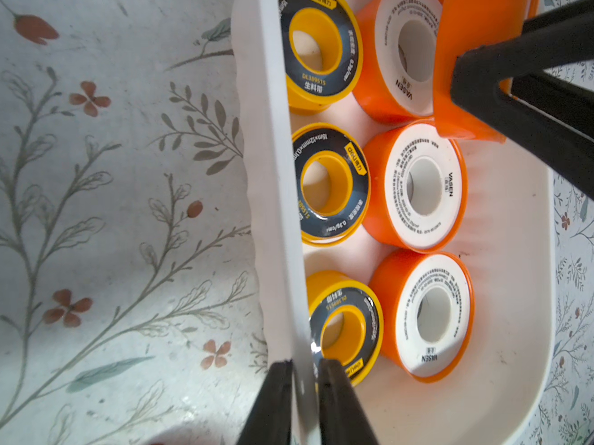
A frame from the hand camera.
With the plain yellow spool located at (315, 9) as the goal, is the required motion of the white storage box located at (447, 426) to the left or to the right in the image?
Left.

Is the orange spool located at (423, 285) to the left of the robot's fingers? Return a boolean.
False

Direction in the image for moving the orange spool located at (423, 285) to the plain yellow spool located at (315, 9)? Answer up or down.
Up.

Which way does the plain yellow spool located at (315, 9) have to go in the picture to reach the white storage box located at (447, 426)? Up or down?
Down.

